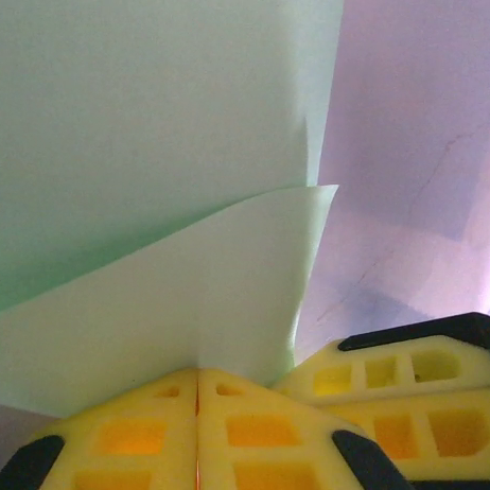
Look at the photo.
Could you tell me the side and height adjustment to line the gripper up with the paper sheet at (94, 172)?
It needs 1.6 cm to the left and 5.3 cm up.
